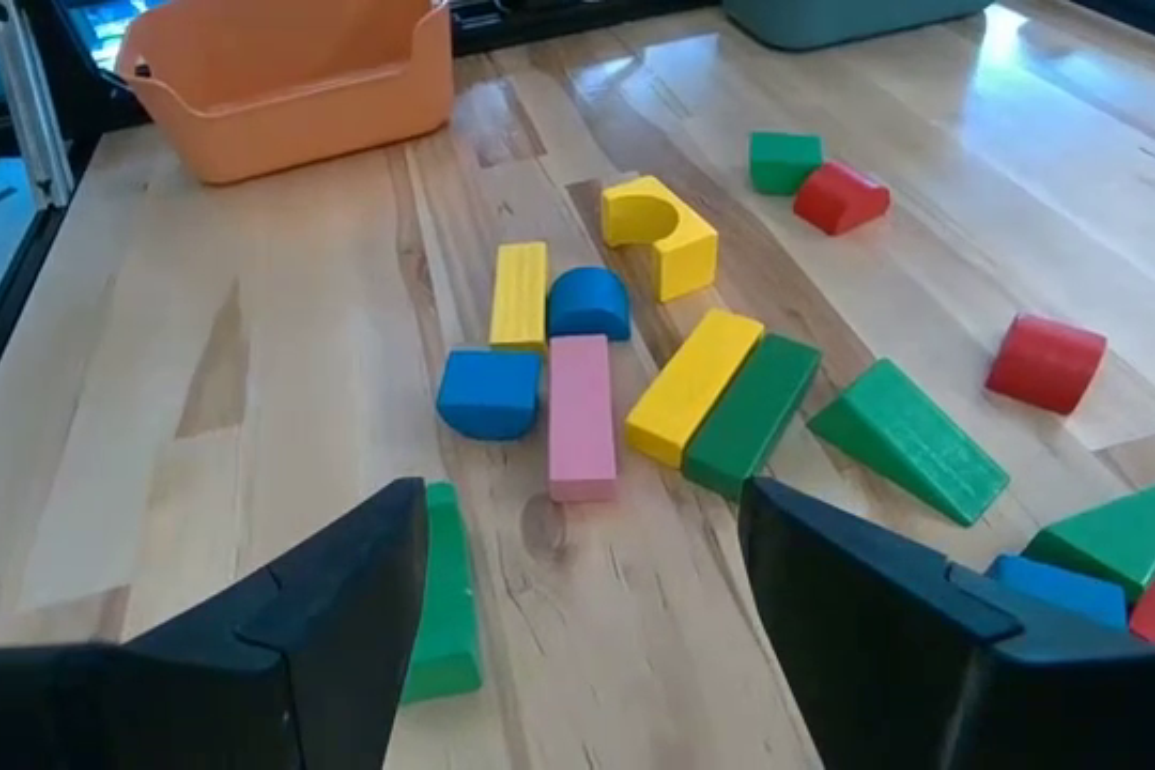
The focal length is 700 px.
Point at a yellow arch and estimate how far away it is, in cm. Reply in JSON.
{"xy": [659, 232], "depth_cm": 34.6}
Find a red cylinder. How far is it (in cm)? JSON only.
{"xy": [1046, 360], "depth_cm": 25.7}
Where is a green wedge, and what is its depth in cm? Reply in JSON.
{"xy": [912, 439], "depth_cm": 24.3}
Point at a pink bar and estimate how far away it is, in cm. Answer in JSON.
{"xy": [578, 418], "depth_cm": 26.9}
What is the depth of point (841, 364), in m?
0.291
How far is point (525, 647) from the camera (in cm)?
22.4
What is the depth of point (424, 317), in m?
0.342
